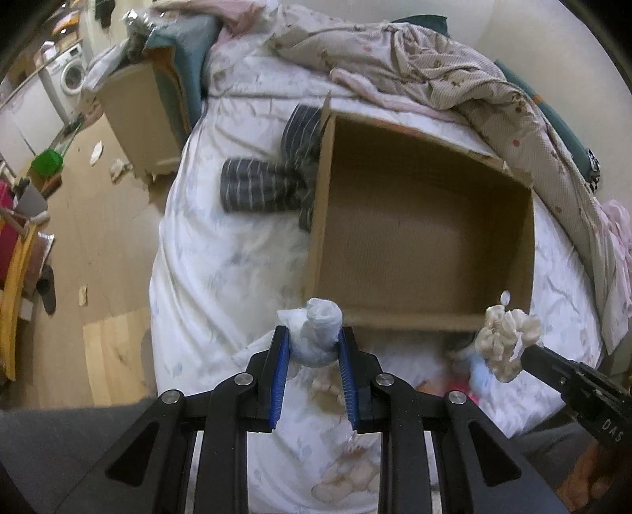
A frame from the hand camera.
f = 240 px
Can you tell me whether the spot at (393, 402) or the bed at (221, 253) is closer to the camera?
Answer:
the spot at (393, 402)
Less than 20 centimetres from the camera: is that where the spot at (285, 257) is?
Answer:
no
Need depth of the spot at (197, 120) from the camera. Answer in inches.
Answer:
16.5 inches
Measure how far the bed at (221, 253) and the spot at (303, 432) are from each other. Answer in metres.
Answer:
0.235 metres
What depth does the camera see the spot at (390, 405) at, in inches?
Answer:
2.6 inches
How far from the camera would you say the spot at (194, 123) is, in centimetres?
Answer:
42.1 centimetres
